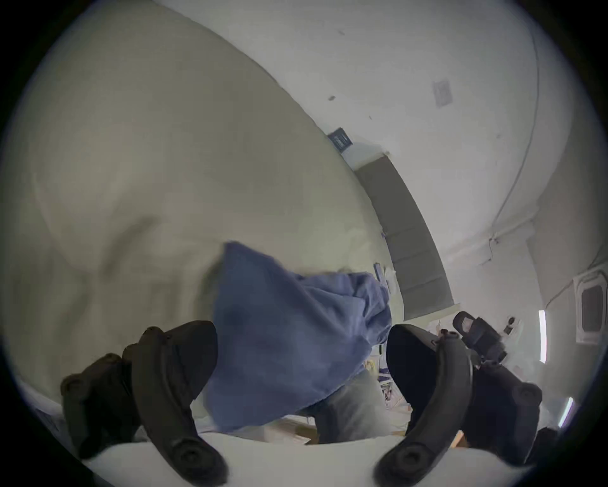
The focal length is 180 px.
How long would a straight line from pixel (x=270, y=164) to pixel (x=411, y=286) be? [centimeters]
approx 91.0 cm
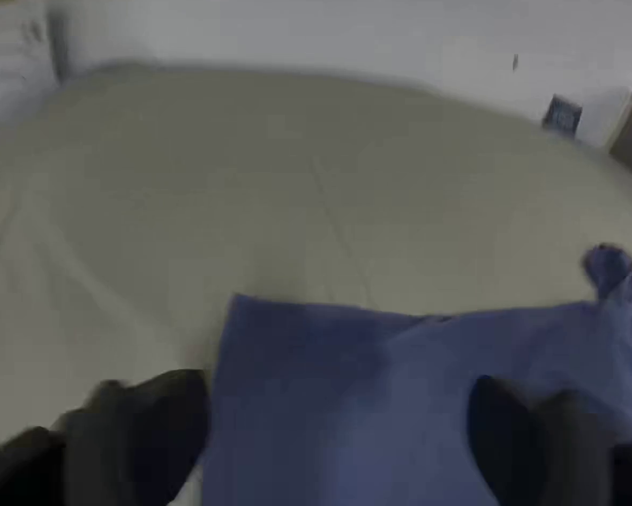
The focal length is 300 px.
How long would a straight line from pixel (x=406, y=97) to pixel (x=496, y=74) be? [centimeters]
approx 47.9 cm
